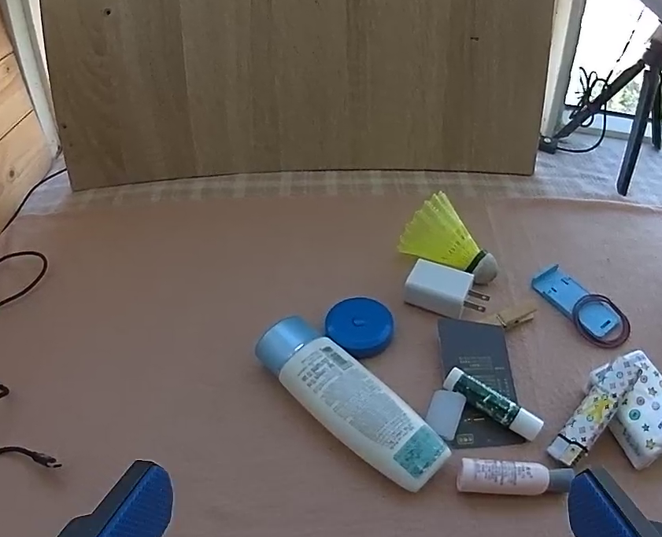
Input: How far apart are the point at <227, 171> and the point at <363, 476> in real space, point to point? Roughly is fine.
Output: 37 cm
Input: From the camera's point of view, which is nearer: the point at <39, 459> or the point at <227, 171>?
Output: The point at <39, 459>
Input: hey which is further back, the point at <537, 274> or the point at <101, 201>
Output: The point at <101, 201>
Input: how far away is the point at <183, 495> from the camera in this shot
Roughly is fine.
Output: 26 cm
